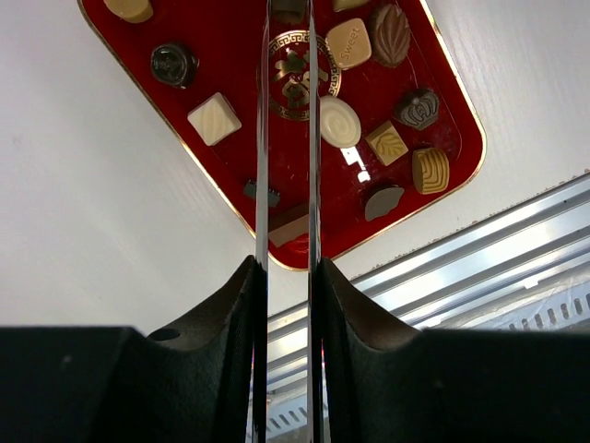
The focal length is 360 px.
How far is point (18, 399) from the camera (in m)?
0.031
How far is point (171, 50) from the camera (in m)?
0.215
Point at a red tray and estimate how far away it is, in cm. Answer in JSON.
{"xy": [222, 31], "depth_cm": 22.4}
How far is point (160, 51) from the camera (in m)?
0.215
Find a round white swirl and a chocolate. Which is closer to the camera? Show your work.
Round white swirl: at (338, 119), depth ≈ 23.3 cm
Chocolate: at (390, 28), depth ≈ 20.9 cm
Depths: 20.9 < 23.3
Closer: chocolate
